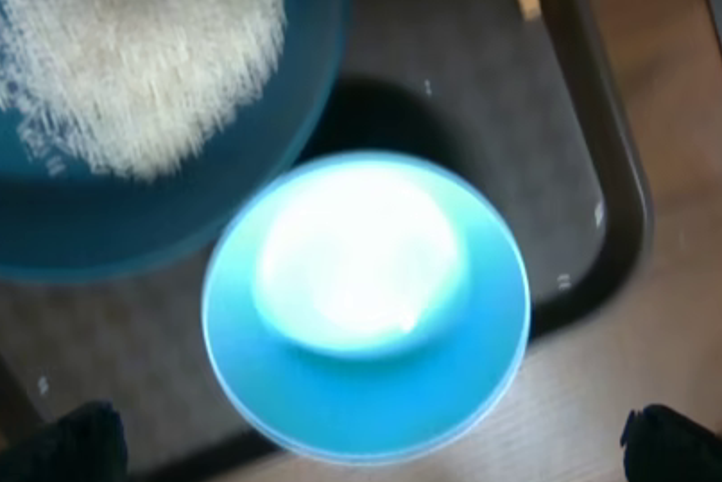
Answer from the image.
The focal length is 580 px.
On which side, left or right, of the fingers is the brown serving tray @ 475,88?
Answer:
Right.
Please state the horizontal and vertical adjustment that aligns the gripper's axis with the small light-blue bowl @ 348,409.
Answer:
0.4 inches left, 4.1 inches down.
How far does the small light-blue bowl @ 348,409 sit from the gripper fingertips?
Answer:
6.1 inches.
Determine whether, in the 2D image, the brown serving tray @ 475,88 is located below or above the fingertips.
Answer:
Above.
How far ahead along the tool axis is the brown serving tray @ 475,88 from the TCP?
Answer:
6.7 inches.
